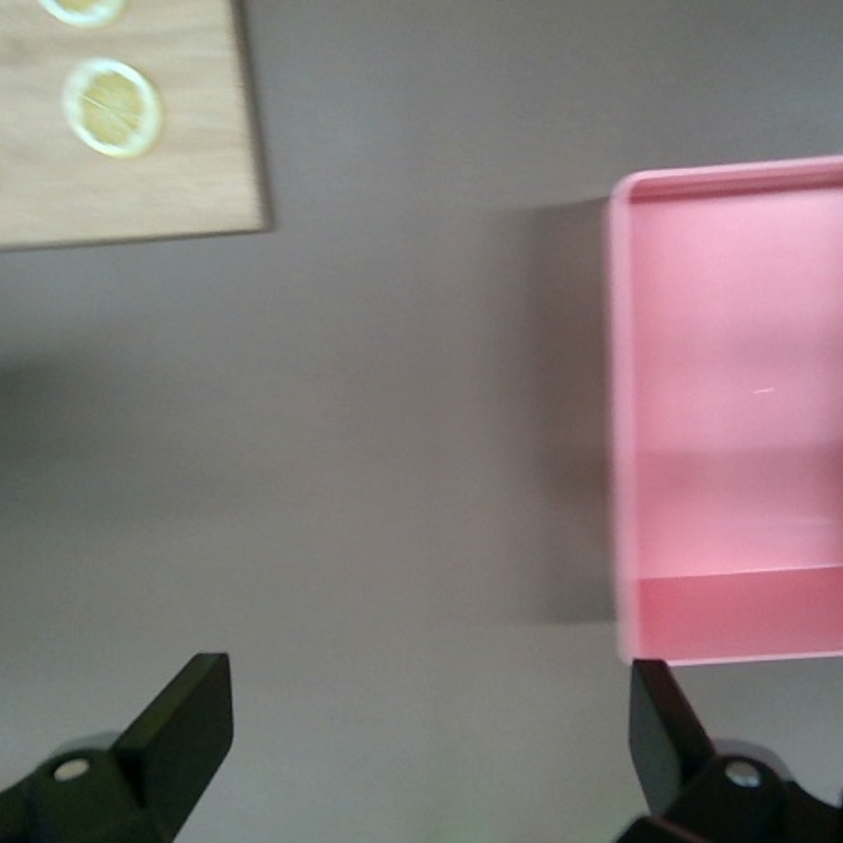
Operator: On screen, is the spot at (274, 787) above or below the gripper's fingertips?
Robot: In the photo, the spot at (274, 787) is below the gripper's fingertips.
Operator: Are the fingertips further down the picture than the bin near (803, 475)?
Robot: Yes.
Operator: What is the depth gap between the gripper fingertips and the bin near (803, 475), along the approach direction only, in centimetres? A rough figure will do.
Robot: About 36 centimetres along the axis.
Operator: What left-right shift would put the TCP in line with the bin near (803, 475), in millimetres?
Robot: My estimate is 265 millimetres right.
